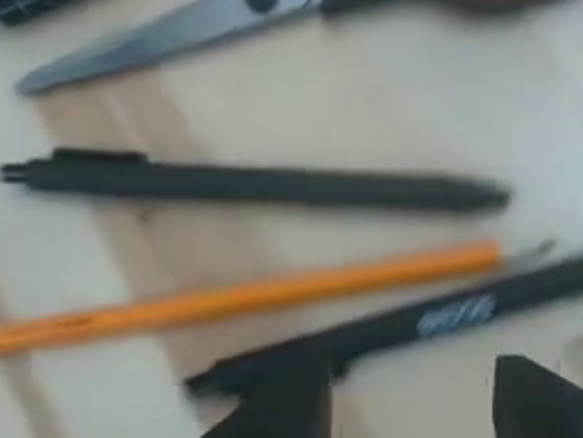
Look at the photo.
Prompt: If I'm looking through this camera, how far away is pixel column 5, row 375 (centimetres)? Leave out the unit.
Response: 21.4

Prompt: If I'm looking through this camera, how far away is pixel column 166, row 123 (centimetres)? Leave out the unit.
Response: 22.3

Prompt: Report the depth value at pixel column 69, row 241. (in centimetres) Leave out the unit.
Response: 22.0

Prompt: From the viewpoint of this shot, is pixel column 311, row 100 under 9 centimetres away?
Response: no

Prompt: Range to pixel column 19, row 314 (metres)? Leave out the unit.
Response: 0.218

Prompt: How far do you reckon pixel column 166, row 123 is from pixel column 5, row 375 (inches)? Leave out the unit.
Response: 3.4

